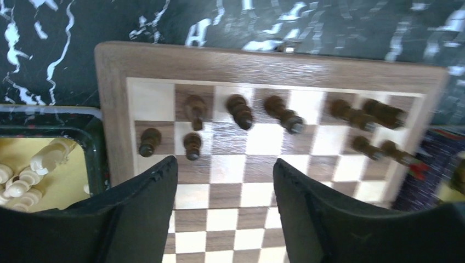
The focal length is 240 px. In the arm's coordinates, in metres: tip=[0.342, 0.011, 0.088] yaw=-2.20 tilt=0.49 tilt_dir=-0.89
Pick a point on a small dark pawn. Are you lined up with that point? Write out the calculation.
Small dark pawn: pixel (192, 139)
Where the gripper would land: (216, 130)
Gap right in the image ≈ -0.020 m
Gap up in the image ≈ -0.002 m
Image right, in the arm's axes = (cos(yaw), sin(yaw)) = (cos(-2.20), sin(-2.20)) = (-0.589, -0.808)
Image up, in the arm's axes = (-sin(yaw), cos(yaw)) = (0.808, -0.589)
Move = gap right × image right + gap up × image up = -0.020 × (-0.589, -0.808) + (-0.002) × (0.808, -0.589) = (0.010, 0.017) m
Goal = tip + move = (0.342, 0.011) + (0.010, 0.017) = (0.352, 0.028) m
Distance to move = √(0.010² + 0.017²) = 0.01972 m
Lined up (within 0.02 m)? 0.01972 < 0.02, so yes
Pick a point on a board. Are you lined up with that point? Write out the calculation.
Board: pixel (225, 222)
Where the gripper would land: (216, 130)
Gap right in the image ≈ 0.007 m
Gap up in the image ≈ -0.099 m
Image right, in the arm's axes = (cos(yaw), sin(yaw)) = (cos(-2.20), sin(-2.20)) = (-0.589, -0.808)
Image up, in the arm's axes = (-sin(yaw), cos(yaw)) = (0.808, -0.589)
Move = gap right × image right + gap up × image up = 0.007 × (-0.589, -0.808) + (-0.099) × (0.808, -0.589) = (-0.084, 0.053) m
Goal = tip + move = (0.342, 0.011) + (-0.084, 0.053) = (0.258, 0.064) m
Distance to move = √((-0.084)² + 0.053²) = 0.099 m
Lined up (within 0.02 m)? 0.099 ≥ 0.02, so no
